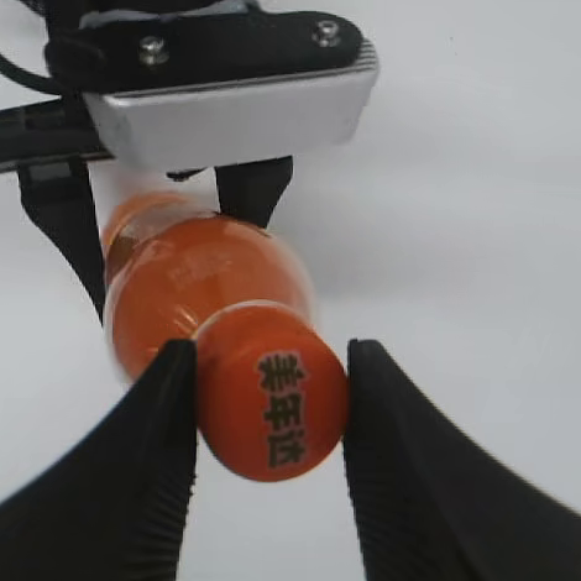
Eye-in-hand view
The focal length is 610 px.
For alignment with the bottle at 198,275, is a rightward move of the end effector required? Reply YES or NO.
NO.
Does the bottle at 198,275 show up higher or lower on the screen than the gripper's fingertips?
Higher.
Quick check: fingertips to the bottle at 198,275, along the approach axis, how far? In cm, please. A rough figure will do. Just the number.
4
